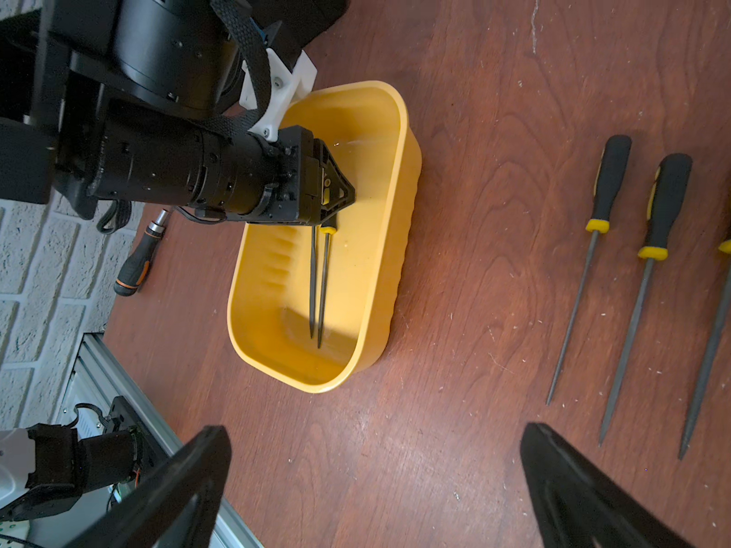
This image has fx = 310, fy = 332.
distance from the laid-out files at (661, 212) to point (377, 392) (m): 0.237
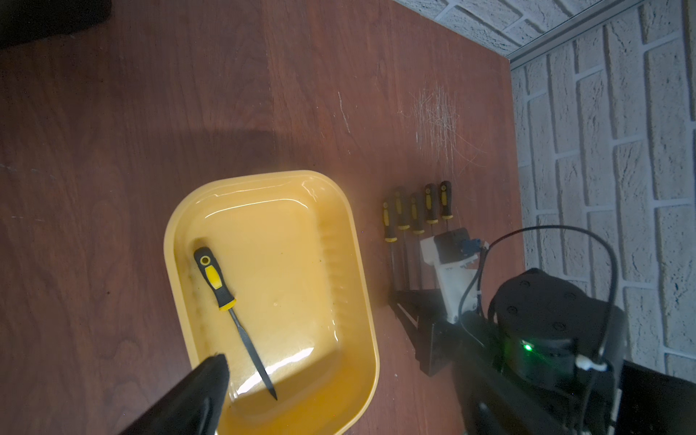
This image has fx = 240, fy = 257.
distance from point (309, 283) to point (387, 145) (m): 0.225
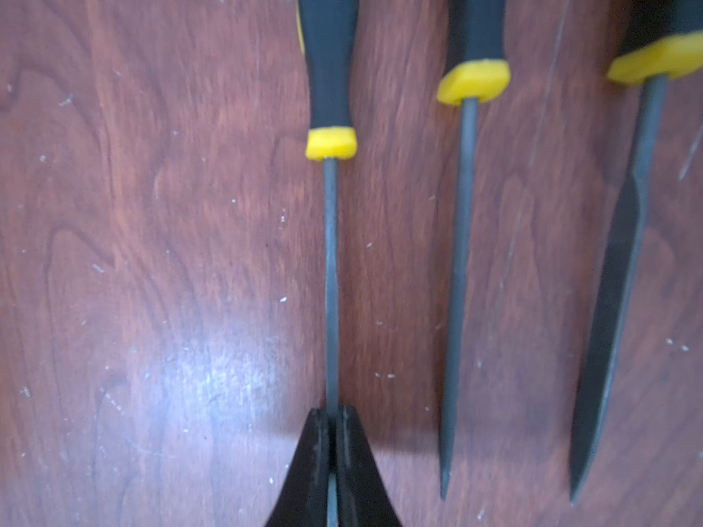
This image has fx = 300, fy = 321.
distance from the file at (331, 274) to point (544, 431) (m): 0.082
